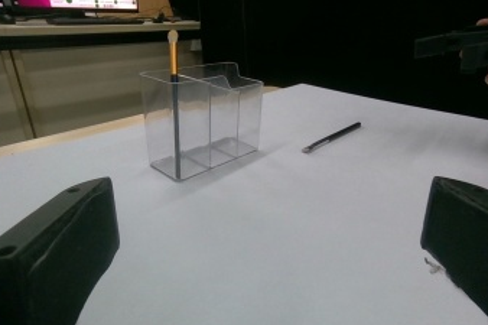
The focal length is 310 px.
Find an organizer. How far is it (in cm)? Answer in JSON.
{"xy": [202, 107], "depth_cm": 30.4}
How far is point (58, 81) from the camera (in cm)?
139.5
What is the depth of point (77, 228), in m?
0.07
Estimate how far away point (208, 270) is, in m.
0.21
